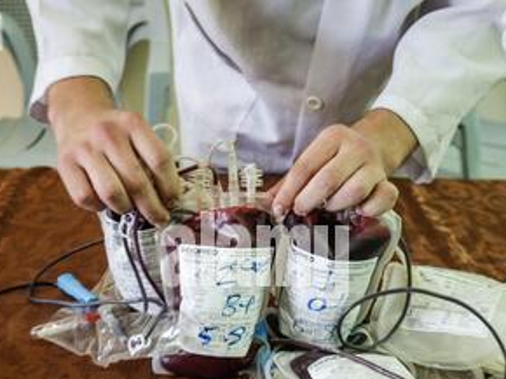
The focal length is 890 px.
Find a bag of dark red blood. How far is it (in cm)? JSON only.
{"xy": [215, 285], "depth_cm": 74.5}
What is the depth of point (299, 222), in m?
0.76
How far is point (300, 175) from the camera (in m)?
0.75
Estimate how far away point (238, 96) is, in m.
1.05
